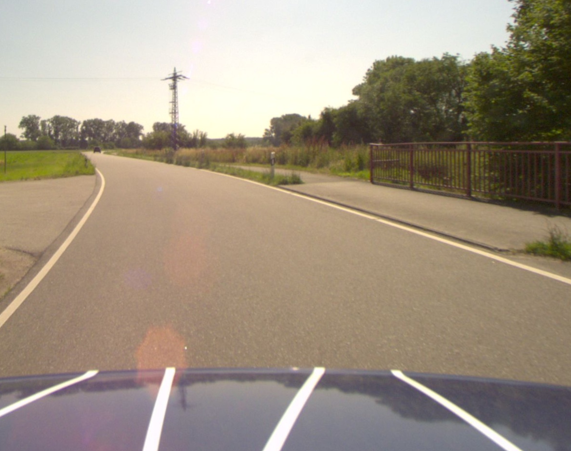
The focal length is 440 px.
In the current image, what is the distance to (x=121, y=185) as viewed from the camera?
16.6m

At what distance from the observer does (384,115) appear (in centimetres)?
6554

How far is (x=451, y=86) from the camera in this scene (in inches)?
2469

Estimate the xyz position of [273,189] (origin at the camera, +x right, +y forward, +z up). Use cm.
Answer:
(-49, 1452, 114)

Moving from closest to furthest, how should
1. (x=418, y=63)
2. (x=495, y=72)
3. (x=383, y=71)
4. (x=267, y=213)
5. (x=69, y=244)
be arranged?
(x=69, y=244), (x=267, y=213), (x=495, y=72), (x=418, y=63), (x=383, y=71)

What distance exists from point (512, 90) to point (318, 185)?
6427mm

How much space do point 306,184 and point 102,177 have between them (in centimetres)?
1104

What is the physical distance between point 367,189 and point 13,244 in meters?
9.91

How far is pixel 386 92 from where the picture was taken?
6122 cm

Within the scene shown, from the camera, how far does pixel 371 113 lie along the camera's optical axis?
68.8 meters

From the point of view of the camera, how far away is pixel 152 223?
8707mm

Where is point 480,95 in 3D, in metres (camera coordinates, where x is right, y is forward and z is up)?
(4.49, 11.78, 3.19)

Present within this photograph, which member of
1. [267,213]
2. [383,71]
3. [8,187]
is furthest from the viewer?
[383,71]

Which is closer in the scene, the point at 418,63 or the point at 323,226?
the point at 323,226

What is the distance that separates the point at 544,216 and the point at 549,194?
0.47m

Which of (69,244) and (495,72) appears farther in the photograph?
(495,72)

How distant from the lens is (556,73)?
10362 mm

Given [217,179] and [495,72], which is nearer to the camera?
[495,72]

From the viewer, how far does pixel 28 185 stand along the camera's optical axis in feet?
54.9

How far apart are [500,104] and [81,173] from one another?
63.3 ft

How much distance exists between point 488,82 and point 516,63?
2.23 feet

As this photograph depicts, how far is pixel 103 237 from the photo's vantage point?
7.61 meters

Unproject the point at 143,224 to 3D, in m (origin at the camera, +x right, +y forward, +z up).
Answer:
(-2.90, 8.67, -0.02)
